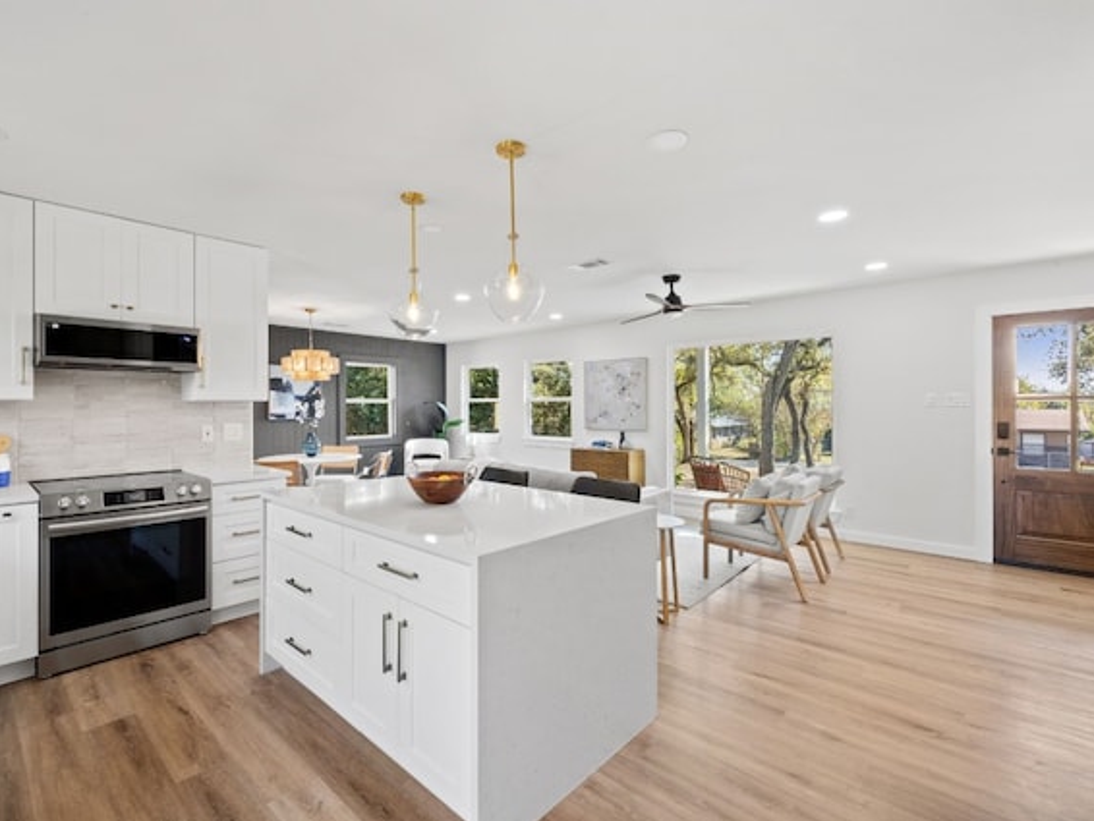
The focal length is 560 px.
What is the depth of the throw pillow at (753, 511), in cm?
407.8
